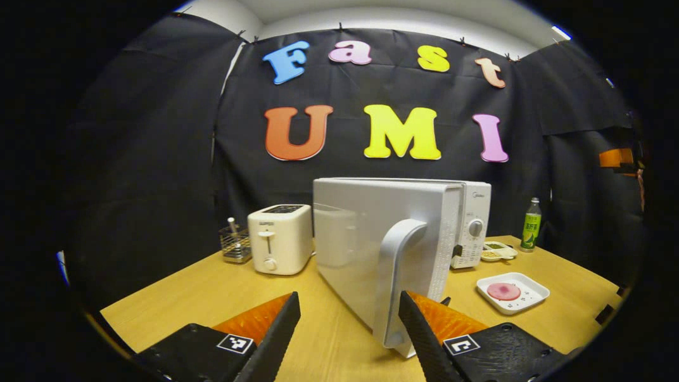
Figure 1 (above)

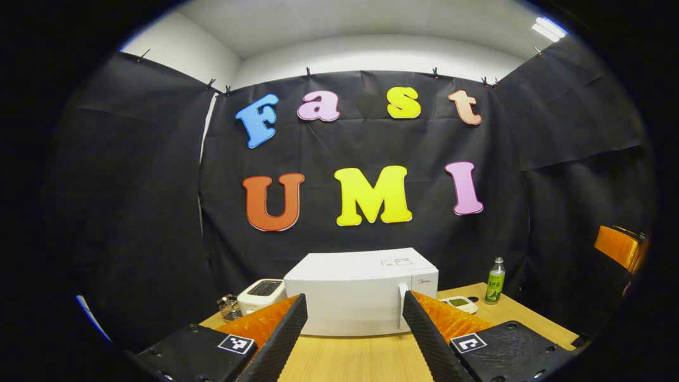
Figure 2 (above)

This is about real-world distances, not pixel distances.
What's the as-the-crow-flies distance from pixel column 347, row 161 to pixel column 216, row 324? My estimate is 0.965m.
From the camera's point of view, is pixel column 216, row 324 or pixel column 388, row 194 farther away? That's pixel column 388, row 194.
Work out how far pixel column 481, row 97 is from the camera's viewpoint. That's 0.985m.
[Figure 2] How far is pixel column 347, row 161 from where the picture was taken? Close to 0.967m.
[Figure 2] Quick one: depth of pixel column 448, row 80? Maybe 1.043m.
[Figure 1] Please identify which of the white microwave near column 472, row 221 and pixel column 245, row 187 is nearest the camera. The white microwave near column 472, row 221 is closer to the camera.
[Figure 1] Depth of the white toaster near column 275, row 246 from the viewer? It's 0.411m away.
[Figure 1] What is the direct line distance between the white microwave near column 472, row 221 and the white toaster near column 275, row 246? approx 0.459m
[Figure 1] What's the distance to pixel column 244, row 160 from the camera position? It's roughly 0.848m from the lens.
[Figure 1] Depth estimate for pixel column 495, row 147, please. 0.787m or so.
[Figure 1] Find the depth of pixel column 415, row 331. Roughly 0.085m from the viewpoint.
